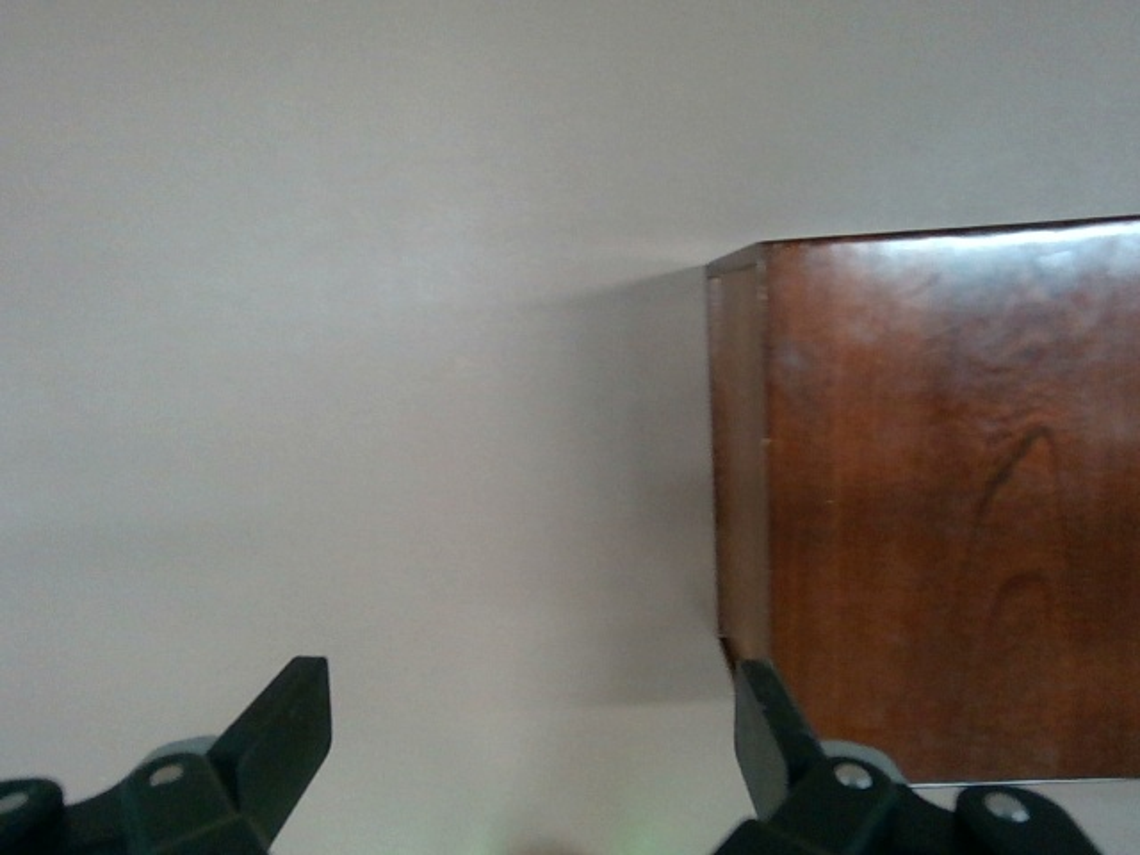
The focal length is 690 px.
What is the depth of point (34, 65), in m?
0.581
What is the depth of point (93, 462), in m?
0.641
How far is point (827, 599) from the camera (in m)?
0.415
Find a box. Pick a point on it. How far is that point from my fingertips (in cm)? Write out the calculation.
Where the fingertips would meet: pixel (532, 696), depth ≈ 16.4 cm
Box: pixel (943, 499), depth ≈ 40.1 cm
Forward = object depth − fingertip depth = 40.1 − 16.4 = 23.7 cm
Right of the fingertips ≈ 22.5 cm
Down from the fingertips ≈ -2.5 cm
Total distance = √(forward² + right² + down²) = √(23.7² + 22.5² + (-2.5)²) = 32.8 cm
